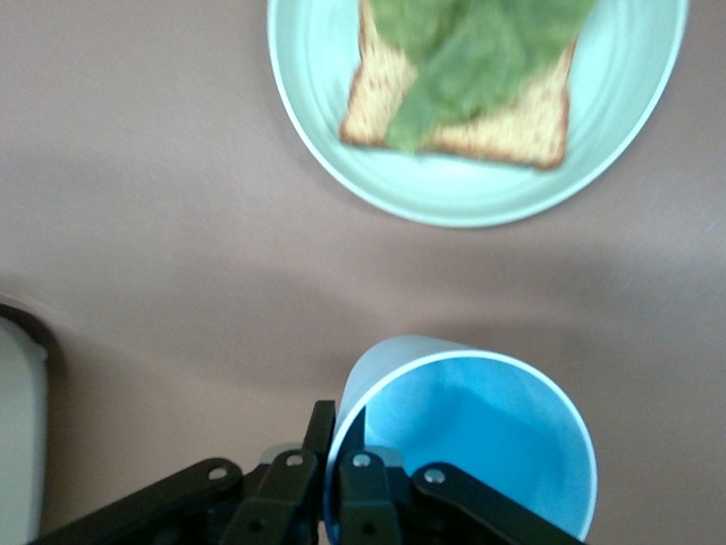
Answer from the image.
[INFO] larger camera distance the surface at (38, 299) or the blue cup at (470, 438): the surface at (38, 299)
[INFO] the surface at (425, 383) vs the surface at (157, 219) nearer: the surface at (425, 383)
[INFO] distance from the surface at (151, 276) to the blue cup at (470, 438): 21 cm
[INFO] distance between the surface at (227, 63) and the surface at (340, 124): 8 cm
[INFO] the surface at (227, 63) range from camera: 25 cm
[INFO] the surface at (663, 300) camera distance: 25 cm
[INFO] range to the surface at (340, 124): 23 cm
